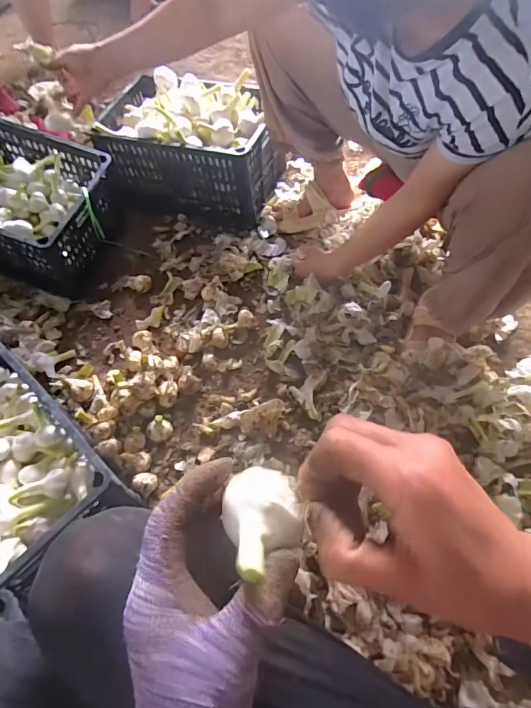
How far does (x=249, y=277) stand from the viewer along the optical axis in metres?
1.075

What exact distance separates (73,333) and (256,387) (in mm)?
467

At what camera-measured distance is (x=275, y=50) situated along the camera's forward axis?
84.6 centimetres

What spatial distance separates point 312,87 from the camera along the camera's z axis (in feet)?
2.976

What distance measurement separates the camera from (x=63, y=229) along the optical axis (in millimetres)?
930

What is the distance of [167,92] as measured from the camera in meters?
1.097

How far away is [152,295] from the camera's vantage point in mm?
1056

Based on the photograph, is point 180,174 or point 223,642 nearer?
point 223,642

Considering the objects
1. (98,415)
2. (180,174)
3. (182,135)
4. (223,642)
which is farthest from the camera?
(180,174)

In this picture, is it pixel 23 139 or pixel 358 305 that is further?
pixel 23 139

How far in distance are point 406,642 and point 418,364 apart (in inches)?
18.51

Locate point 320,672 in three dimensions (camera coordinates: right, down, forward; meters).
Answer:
(0.037, 0.218, 0.289)

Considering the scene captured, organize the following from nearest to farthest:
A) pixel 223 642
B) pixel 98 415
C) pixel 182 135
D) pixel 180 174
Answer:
pixel 223 642, pixel 98 415, pixel 182 135, pixel 180 174

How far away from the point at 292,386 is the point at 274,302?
0.225 meters

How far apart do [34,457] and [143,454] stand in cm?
18.7

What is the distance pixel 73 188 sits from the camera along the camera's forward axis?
1085mm

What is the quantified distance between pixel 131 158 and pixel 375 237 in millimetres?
675

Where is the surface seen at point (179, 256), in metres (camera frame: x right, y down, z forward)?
(-0.222, -0.253, 1.098)

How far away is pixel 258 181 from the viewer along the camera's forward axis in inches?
43.40

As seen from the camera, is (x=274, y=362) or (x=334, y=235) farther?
(x=334, y=235)

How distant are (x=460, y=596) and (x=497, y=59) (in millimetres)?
555

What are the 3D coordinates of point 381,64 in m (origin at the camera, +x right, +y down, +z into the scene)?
(0.167, -0.416, 0.607)

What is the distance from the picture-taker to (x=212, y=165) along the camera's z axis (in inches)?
40.43
